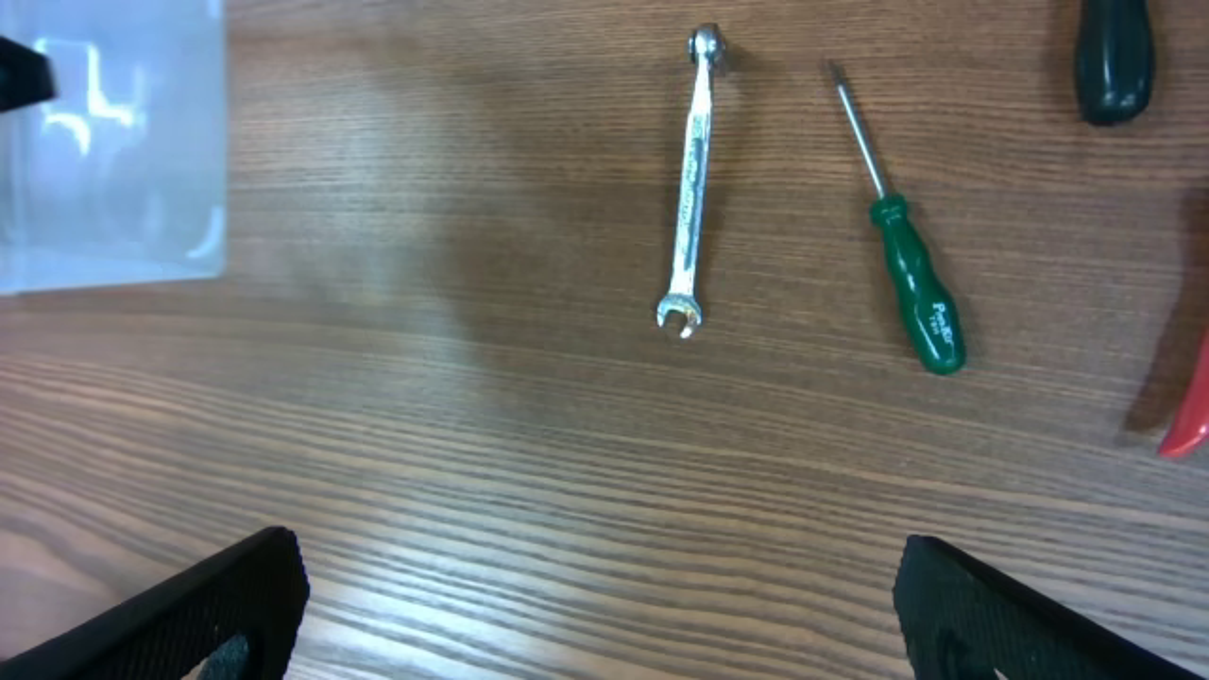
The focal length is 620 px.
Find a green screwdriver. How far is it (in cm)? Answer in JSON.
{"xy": [926, 301], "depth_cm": 23.4}
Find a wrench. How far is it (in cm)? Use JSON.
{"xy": [707, 46], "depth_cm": 24.7}
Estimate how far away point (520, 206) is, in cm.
30.6
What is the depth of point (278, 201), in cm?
35.4
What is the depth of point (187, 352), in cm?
37.4
